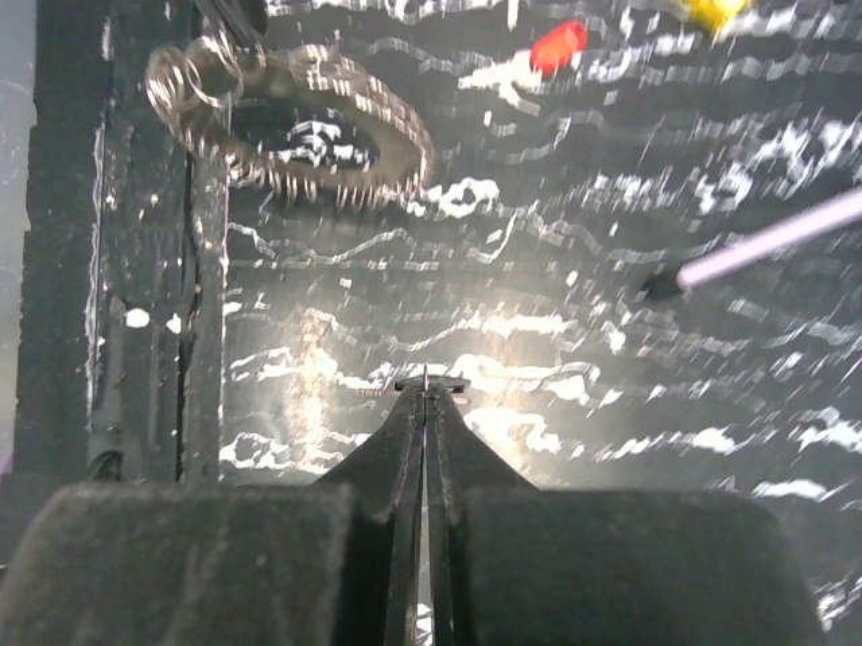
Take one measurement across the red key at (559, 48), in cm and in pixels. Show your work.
Actual span ~ 2.6 cm
Endpoints: (549, 34), (569, 62)
Span in pixels = sqrt((569 - 549)**2 + (62 - 34)**2) = 34 px
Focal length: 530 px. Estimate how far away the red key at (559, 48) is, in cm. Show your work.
Distance = focal length * actual span / span in pixels = 530 * 2.6 / 34 = 40.5 cm
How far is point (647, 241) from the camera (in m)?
0.39
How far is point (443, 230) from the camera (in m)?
0.39
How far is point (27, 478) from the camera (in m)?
0.38
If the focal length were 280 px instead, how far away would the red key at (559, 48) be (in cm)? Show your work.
Distance = focal length * actual span / span in pixels = 280 * 2.6 / 34 = 21.4 cm
